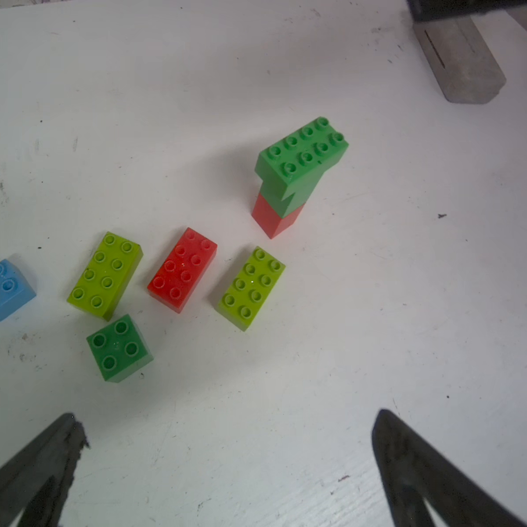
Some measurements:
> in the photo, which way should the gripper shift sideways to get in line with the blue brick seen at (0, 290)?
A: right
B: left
B
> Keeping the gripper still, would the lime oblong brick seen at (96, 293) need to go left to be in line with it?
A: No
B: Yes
A
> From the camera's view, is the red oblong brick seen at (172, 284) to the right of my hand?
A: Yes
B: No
B
